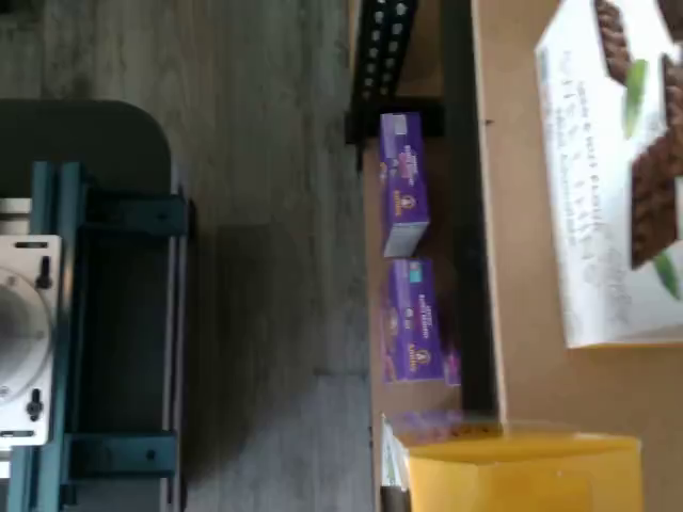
- Give me the range from the camera to point (297, 269). In cm, please. Just the number.
= 102.6
- From the camera, how far is point (322, 275), in cm? Just the number.
= 102.7
- How far back from the lens is point (282, 425), in cm? Just the number.
= 97.3
- Which is nearer to the camera, would you say: point (321, 350) or point (141, 470)?
= point (141, 470)
- Measured from the camera, is point (628, 344) farther than point (478, 83)? Write 1 for yes and 0 for no.
= 0
- how far away is point (141, 470) from point (322, 275)
In cm, please. Just the number.
= 47.7
- dist point (628, 344) to point (297, 269), in cm? Just the number.
= 78.9
